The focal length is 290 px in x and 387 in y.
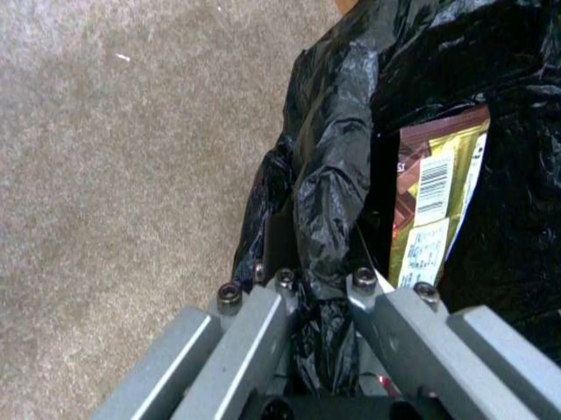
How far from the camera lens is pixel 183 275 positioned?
293mm

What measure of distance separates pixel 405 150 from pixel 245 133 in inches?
8.30

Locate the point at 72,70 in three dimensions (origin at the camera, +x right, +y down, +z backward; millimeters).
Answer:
(-207, -103, -282)

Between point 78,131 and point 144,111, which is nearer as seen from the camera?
point 78,131

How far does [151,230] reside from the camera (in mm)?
288

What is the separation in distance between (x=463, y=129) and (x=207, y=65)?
27.7 cm

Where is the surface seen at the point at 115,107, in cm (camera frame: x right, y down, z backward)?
(-17.0, -7.9, -29.3)

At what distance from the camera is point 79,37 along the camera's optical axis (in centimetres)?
29.0

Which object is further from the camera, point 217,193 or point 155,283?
point 217,193

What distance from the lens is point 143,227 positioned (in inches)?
11.22

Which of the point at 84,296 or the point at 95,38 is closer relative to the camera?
the point at 84,296

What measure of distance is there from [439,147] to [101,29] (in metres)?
0.336

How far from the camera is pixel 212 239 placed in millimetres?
312

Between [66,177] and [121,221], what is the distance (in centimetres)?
5.6

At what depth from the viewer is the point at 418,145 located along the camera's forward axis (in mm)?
187

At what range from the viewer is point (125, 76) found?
0.302m

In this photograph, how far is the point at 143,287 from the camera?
0.276 m
